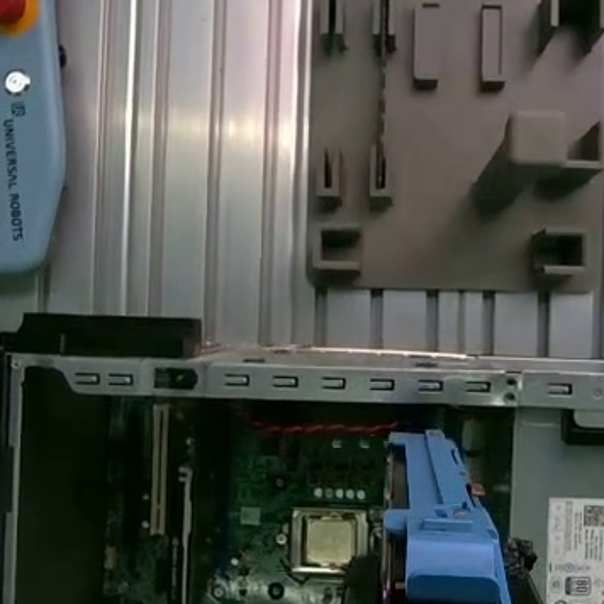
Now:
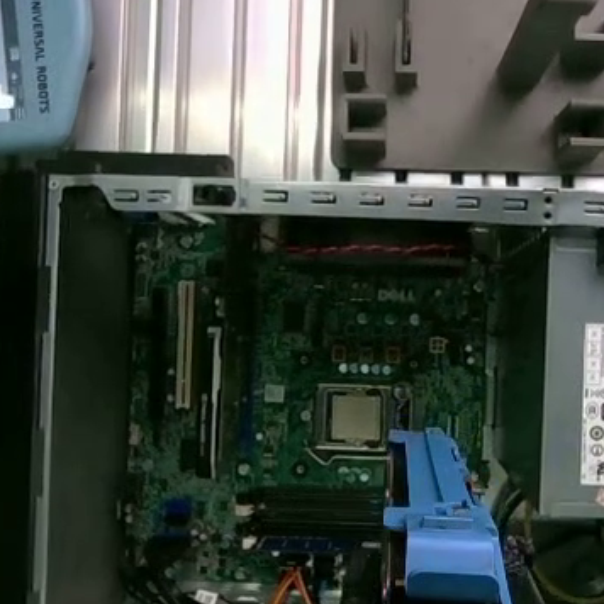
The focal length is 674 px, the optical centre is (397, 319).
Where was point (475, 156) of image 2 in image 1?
[451, 275]
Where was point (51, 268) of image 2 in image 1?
[14, 448]
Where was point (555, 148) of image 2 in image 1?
[531, 267]
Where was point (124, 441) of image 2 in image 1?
[99, 565]
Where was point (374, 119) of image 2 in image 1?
[349, 242]
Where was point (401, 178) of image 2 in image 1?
[376, 297]
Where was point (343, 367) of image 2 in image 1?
[318, 491]
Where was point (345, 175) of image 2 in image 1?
[320, 292]
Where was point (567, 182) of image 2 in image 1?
[544, 299]
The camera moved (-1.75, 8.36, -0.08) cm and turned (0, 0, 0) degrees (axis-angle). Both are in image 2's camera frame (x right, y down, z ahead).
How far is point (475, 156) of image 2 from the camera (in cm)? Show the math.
In image 1: (451, 275)
Lens distortion: small
Corrected for the turn = (451, 275) rotated by (0, 0, 0) degrees = (451, 275)
Shift in y = 275 - 156 = 119 px
Pixels from centre = 275 - 319 = -44 px
Depth = (focal length * move down - pixels from centre * move ahead) / shift = (674 * 8.36 - (-44) * (-0.08)) / 119 = (5634.64 - 3.52) / 119 = 5631.12 / 119 = 47.3 cm
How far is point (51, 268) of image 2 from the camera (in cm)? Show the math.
In image 1: (14, 448)
Lens distortion: small
Corrected for the turn = (14, 448) rotated by (0, 0, 0) degrees = (14, 448)
Shift in y = 448 - 268 = 180 px
Pixels from centre = 448 - 319 = 129 px
Depth = (focal length * move down - pixels from centre * move ahead) / shift = (674 * 8.36 - 129 * (-0.08)) / 180 = (5634.64 - (-10.32)) / 180 = 5644.96 / 180 = 31.4 cm
